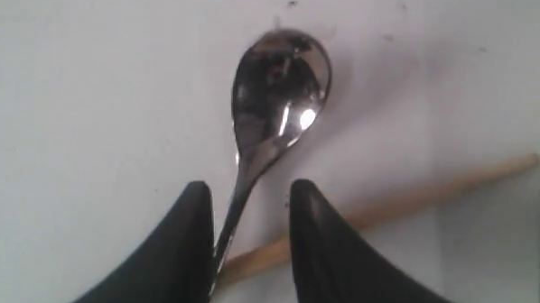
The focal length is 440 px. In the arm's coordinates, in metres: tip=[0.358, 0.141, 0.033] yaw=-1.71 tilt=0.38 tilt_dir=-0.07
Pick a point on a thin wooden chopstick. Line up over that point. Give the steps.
Thin wooden chopstick: at (413, 196)
Where the gripper would land: (248, 216)
Gap right in the image ≈ 0.055 m
Gap up in the image ≈ 0.008 m
Image right, in the arm's axes = (cos(yaw), sin(yaw)) = (cos(-1.71), sin(-1.71)) = (-0.139, -0.990)
Image up, in the arm's axes = (-sin(yaw), cos(yaw)) = (0.990, -0.139)
Move = gap right * image right + gap up * image up = 0.055 * (-0.139, -0.990) + 0.008 * (0.990, -0.139) = (0.000, -0.056) m
Goal = tip + move = (0.358, 0.141) + (0.000, -0.056) = (0.358, 0.085) m
Distance to move = sqrt(0.000^2 + (-0.056)^2) = 0.056 m
Already lined up (within 0.02 m)? 0.056 >= 0.02, so no
